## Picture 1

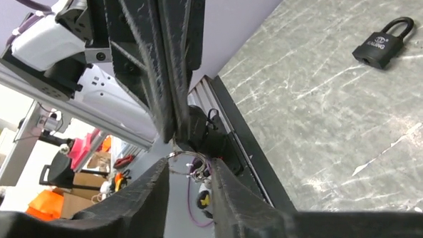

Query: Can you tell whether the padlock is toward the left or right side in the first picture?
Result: Right.
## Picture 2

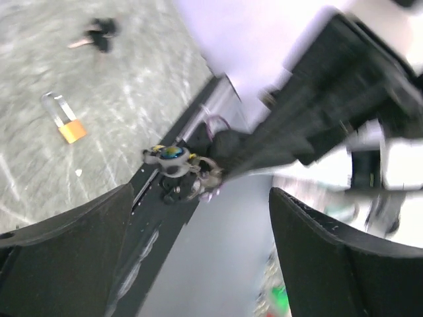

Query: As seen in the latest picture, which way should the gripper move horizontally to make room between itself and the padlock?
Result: Right.
